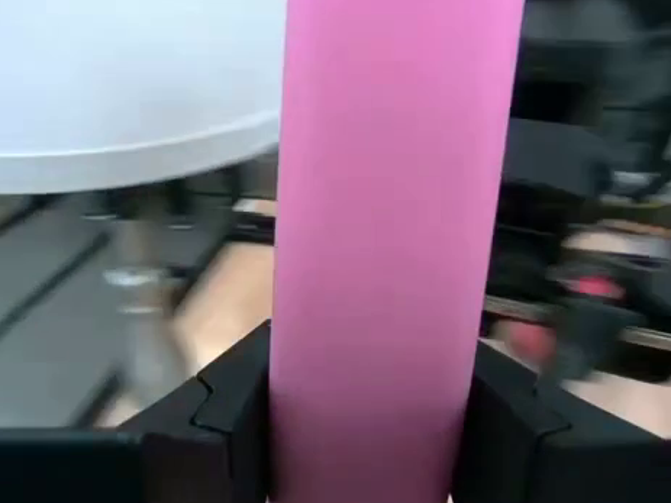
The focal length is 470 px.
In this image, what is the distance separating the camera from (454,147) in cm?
6.1

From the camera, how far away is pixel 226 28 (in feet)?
0.670

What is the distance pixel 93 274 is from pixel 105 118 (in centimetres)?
237.0

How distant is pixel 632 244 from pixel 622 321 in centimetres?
59.3

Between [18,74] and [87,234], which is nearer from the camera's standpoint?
[18,74]

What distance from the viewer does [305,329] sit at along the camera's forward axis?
0.068 metres

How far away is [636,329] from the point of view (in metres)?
0.229

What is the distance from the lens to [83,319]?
1960mm

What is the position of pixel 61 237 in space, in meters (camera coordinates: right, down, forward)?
(-1.562, -0.083, 2.569)

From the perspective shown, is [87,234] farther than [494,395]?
Yes

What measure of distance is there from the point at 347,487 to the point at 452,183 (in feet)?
0.165

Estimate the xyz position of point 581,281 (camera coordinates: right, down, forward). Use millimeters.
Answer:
(125, 16, 246)

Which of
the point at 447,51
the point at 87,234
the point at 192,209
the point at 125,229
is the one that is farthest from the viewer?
the point at 192,209

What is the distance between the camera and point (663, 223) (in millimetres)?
765

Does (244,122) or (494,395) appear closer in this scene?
(494,395)

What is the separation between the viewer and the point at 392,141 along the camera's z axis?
6.1cm

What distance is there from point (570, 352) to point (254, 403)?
0.676 ft

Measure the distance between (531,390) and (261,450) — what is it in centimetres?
4.3

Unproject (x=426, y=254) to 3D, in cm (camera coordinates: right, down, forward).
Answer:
(1.2, 0.0, 6.5)

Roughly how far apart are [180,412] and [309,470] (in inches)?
0.98

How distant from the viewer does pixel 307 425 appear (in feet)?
0.235

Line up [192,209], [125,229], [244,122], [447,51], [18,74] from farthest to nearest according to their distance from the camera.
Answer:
[192,209], [125,229], [244,122], [18,74], [447,51]

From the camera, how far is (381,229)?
6.4 centimetres
